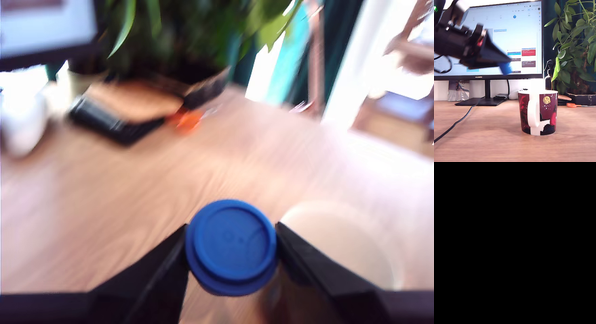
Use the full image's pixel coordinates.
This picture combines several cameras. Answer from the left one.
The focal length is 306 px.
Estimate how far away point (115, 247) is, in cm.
27.8
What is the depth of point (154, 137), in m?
0.427
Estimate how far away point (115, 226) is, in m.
0.297
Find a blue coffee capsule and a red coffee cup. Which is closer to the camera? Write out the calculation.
Blue coffee capsule: at (230, 246), depth ≈ 10.6 cm
Red coffee cup: at (346, 246), depth ≈ 24.5 cm
Depths: 10.6 < 24.5
Closer to the camera: blue coffee capsule
